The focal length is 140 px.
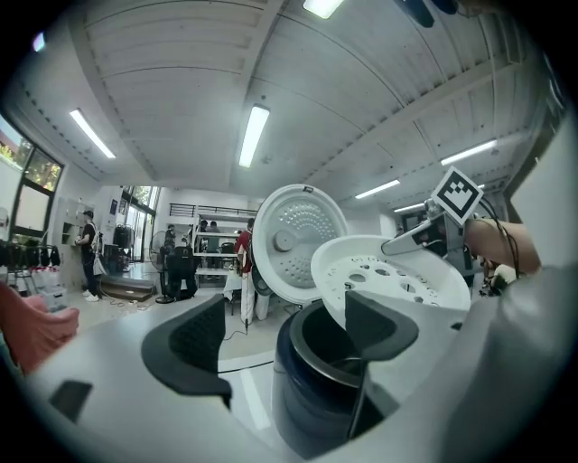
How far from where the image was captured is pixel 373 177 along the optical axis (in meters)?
3.10

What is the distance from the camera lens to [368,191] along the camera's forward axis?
120.18 inches

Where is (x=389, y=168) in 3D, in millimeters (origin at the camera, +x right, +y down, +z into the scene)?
(2389, -1419, 2637)

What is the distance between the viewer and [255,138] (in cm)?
154.2

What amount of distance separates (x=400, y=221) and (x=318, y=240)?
21.311 feet

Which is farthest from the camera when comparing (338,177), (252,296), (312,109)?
(338,177)

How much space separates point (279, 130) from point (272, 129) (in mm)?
107

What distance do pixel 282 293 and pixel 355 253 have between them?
0.502 ft

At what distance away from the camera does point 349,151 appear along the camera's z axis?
2212mm

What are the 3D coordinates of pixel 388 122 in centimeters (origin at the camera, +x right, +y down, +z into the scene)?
(147.8, -156.6, 143.2)

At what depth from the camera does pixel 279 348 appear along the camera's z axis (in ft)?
0.46

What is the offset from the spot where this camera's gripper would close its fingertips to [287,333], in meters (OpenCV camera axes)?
(-0.009, 0.096, 0.057)

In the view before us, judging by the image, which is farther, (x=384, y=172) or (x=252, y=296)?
(x=384, y=172)

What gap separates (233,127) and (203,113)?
445 millimetres

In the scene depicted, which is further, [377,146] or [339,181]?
[339,181]

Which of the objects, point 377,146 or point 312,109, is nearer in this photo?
point 312,109

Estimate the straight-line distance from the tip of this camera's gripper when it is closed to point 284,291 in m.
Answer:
0.15

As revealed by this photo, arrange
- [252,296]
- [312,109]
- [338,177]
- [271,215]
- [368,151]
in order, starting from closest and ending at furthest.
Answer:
1. [271,215]
2. [312,109]
3. [252,296]
4. [368,151]
5. [338,177]

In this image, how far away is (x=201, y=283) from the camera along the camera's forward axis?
2796mm

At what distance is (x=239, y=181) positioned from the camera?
3193mm

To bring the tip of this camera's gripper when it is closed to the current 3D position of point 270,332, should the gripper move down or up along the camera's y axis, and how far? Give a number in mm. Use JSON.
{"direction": "down", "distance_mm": 1338}

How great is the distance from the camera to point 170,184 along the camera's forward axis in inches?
99.66

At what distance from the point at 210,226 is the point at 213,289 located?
1.65 metres

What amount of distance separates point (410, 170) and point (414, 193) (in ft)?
6.05

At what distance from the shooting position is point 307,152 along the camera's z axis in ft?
7.56

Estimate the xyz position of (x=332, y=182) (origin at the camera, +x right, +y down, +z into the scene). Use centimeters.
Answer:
(117.7, -123.4, 342.1)

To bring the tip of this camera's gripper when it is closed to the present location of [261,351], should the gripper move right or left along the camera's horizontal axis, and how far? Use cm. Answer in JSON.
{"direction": "left", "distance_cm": 30.3}
